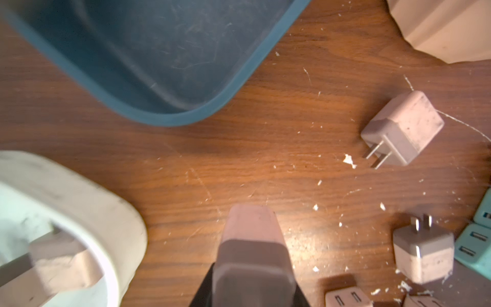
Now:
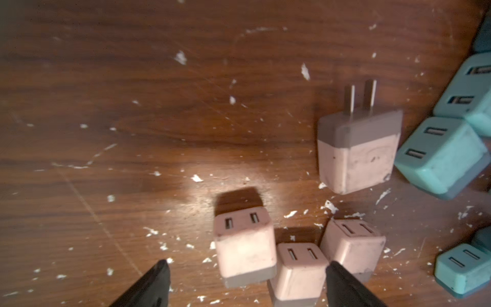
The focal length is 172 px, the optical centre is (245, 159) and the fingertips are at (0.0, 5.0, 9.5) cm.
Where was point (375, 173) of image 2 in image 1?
[441, 270]
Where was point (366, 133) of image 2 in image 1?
[432, 248]
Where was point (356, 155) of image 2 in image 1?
[427, 260]
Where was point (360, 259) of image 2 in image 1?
out of view
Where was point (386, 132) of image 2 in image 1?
[444, 246]
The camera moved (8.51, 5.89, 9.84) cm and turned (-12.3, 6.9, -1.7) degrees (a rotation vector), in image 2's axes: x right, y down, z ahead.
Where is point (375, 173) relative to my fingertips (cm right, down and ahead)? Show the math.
Match in image 1: (441, 270)
Lens distortion: small, but non-square pixels can throw off triangulation
Estimated depth ≈ 11.2 cm
Right of the camera = (x - centre x) * depth / focal length = (375 - 245) * 11.2 / 172 = 8.5 cm
Down from the camera = (y - centre y) * depth / focal length = (173 - 159) * 11.2 / 172 = 0.9 cm
From the fingertips = (right, down, depth) - fingertips = (8.5, 0.9, 11.2) - (0.0, 5.0, 9.5) = (8.5, -4.1, 1.7) cm
Between the fingers? no
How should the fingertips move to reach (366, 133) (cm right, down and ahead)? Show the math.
Match in image 1: (432, 248)
Lens distortion: small, but non-square pixels can throw off triangulation
Estimated depth ≈ 10.0 cm
Right of the camera = (x - centre x) * depth / focal length = (366 - 245) * 10.0 / 172 = 7.0 cm
Down from the camera = (y - centre y) * depth / focal length = (133 - 159) * 10.0 / 172 = -1.5 cm
From the fingertips = (right, down, depth) - fingertips = (7.0, -1.5, 10.0) - (0.0, 5.0, 9.5) = (7.0, -6.5, 0.5) cm
Between the fingers? no
